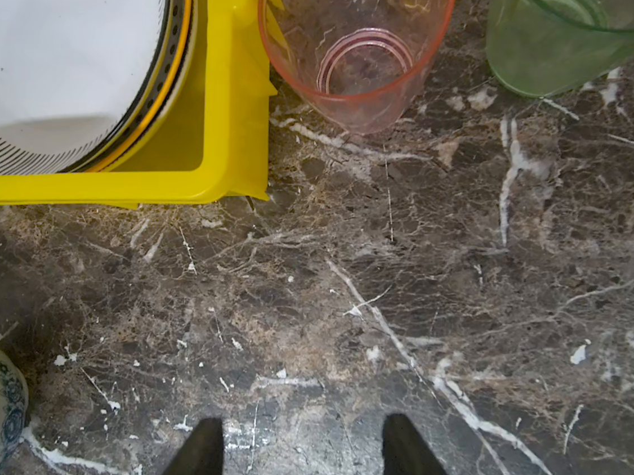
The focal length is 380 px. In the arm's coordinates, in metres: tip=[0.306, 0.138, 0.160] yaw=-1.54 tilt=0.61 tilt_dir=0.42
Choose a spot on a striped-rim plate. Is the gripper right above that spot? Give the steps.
Striped-rim plate: at (44, 26)
Going straight down, the gripper lands at: (360, 327)
Gap right in the picture ≈ -0.225 m
Gap up in the picture ≈ 0.201 m
Picture right, in the arm's axes = (cos(yaw), sin(yaw)) = (cos(-1.54), sin(-1.54)) = (0.031, -1.000)
Picture up, in the arm's axes = (-sin(yaw), cos(yaw)) = (1.000, 0.031)
Move = gap right × picture right + gap up × picture up = -0.225 × (0.031, -1.000) + 0.201 × (1.000, 0.031) = (0.194, 0.231) m
Target = tip + move = (0.306, 0.138) + (0.194, 0.231) = (0.500, 0.369) m
Length of the move = √(0.194² + 0.231²) = 0.302 m
Lined up (within 0.02 m)? 0.302 ≥ 0.02, so no
